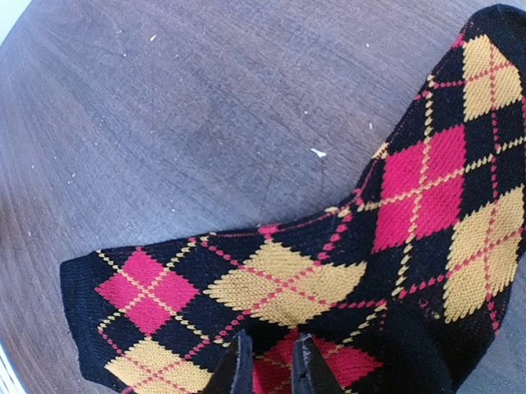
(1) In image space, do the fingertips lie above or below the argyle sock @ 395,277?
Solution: Below.
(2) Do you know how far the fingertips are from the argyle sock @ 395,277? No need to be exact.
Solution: 2 inches.
